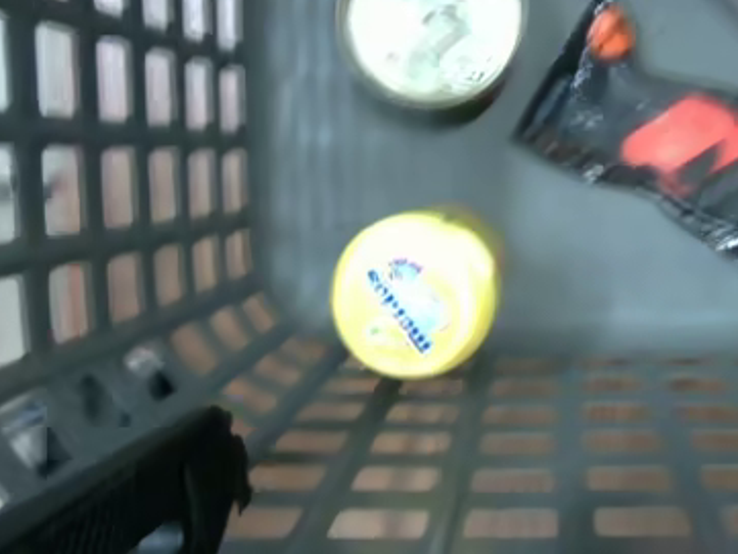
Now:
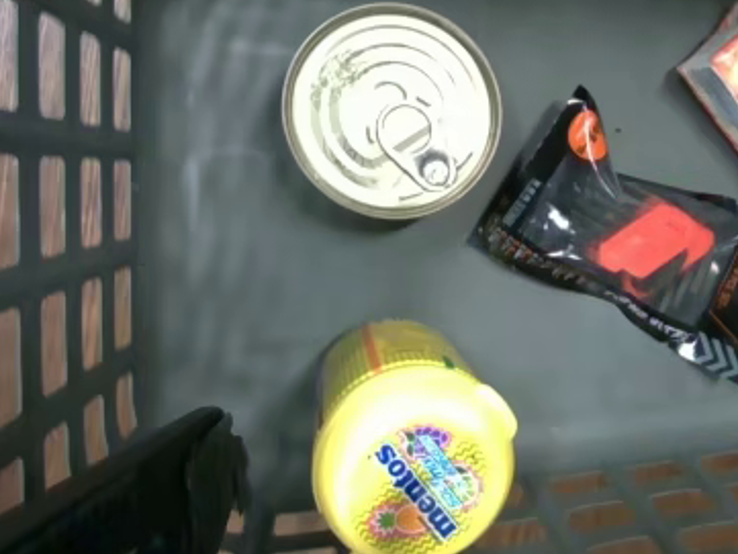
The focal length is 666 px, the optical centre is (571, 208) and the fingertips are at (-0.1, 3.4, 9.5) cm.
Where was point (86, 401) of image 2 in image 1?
[195, 239]
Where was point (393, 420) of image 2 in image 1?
[382, 251]
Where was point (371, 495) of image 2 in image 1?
[363, 309]
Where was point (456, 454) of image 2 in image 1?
[430, 285]
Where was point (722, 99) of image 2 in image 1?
out of view
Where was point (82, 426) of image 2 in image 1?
[191, 255]
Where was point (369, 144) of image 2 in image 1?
[411, 46]
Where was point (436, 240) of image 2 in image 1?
[487, 138]
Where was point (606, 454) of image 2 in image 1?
[651, 346]
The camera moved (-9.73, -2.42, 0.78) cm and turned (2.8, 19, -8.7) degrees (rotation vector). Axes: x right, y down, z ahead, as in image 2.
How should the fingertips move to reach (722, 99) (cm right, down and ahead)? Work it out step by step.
Match in image 1: out of view, so can't triangulate
Depth by eye ≈ 28.9 cm
Right of the camera = (x - centre x) · depth / focal length = (722 - 571) · 28.9 / 666 = 6.6 cm
Down from the camera = (y - centre y) · depth / focal length = (99 - 208) · 28.9 / 666 = -4.7 cm
From the fingertips = (right, down, depth) - fingertips = (6.6, -4.7, 28.9) - (-0.1, 3.4, 9.5) = (6.7, -8.1, 19.4) cm
Would the fingertips close on that exact spot? no
